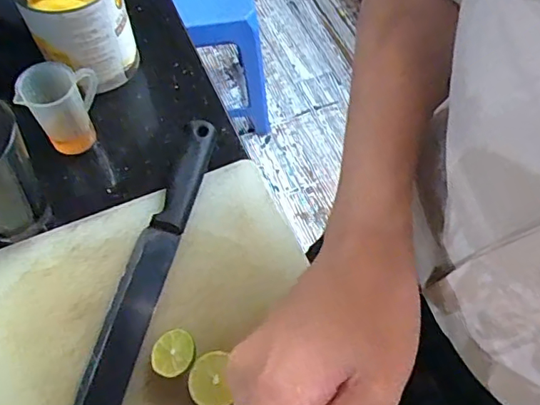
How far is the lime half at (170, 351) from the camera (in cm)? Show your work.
Opposite edges: (173, 329), (173, 378)
Actual span ≈ 3.9 cm
Span in pixels = 378 − 329 = 49 px
Focal length ≈ 510 px
Distance from the camera = focal length × actual span ÷ span in pixels = 510 × 3.9 ÷ 49 = 40.6 cm
